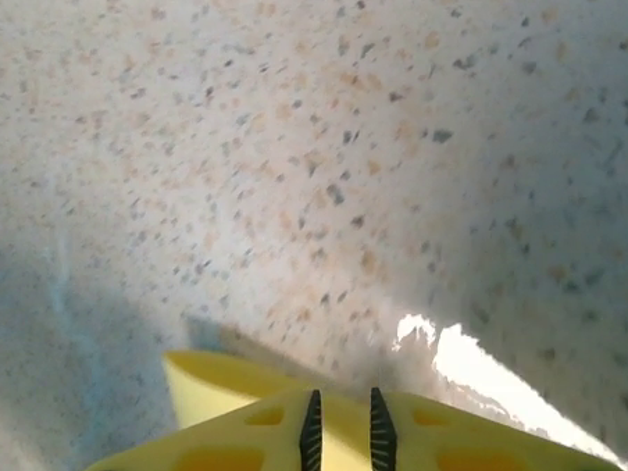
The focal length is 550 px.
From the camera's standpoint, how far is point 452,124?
9.3 cm

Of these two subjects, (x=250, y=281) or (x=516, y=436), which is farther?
(x=250, y=281)

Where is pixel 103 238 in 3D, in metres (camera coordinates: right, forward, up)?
(-0.073, 0.192, -0.001)

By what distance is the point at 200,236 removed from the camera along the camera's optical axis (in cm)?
15.2

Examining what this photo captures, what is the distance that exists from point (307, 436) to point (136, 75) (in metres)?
0.116

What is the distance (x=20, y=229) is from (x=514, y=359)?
22.5 centimetres

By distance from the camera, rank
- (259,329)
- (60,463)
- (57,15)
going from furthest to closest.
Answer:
1. (60,463)
2. (57,15)
3. (259,329)

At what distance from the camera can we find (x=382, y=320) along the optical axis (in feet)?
0.376

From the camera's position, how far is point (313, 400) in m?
0.087

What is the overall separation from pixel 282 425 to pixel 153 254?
107mm

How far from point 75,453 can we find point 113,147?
0.169 metres

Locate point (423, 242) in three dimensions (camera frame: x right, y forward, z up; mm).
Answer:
(21, 103, -1)

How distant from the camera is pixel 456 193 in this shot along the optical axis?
9.5 cm

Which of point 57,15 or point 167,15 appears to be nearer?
point 167,15

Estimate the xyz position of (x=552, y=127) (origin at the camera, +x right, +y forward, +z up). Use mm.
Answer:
(37, 81, 17)

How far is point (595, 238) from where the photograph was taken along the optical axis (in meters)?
0.081

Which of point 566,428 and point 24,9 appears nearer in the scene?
point 566,428

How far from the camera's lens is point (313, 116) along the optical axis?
114 millimetres

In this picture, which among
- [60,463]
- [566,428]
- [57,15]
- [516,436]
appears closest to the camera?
[516,436]

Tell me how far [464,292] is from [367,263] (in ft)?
0.073

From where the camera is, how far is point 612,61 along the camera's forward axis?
73 millimetres

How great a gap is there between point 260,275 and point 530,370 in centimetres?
6.9

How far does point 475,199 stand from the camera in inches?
3.67
